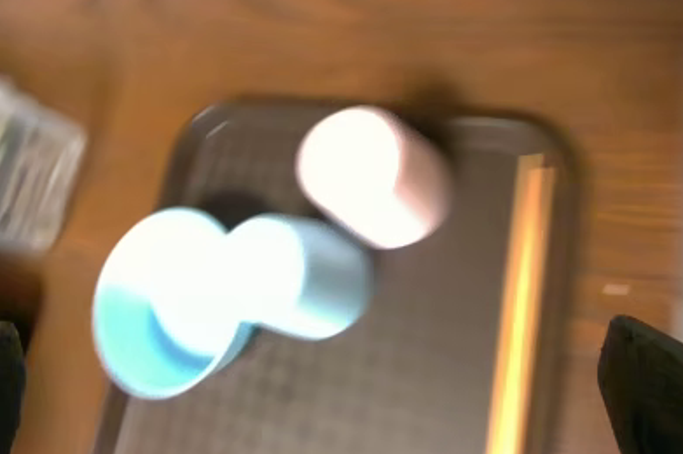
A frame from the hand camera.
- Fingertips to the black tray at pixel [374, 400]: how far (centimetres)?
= 27.9
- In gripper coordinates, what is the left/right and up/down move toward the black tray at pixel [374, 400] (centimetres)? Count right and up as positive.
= [3.7, -20.8]
